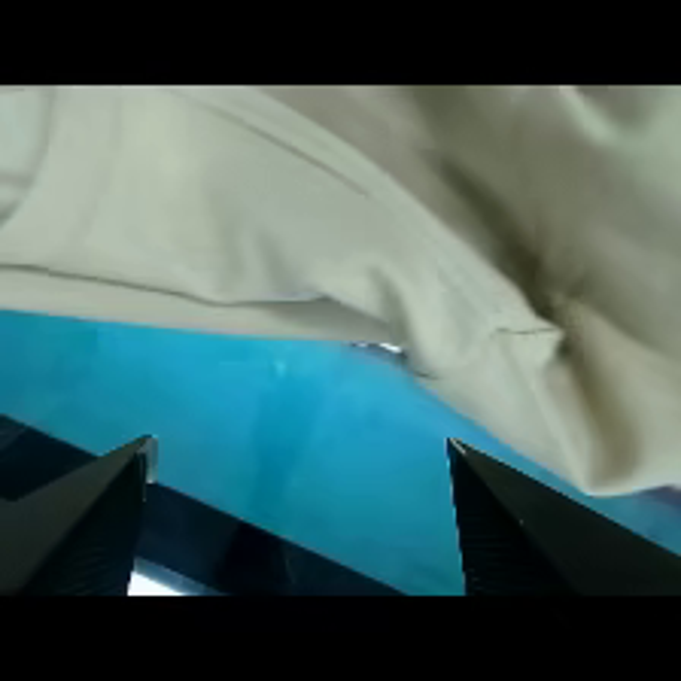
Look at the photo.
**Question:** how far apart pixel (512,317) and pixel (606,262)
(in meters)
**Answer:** 0.043 meters

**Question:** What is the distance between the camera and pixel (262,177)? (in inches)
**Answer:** 10.8 inches

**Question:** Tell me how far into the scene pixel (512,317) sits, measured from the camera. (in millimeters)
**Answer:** 280 millimeters

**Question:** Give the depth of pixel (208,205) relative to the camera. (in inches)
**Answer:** 10.9 inches

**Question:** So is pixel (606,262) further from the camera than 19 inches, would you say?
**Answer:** nope

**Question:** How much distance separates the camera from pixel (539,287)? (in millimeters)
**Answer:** 288 millimeters

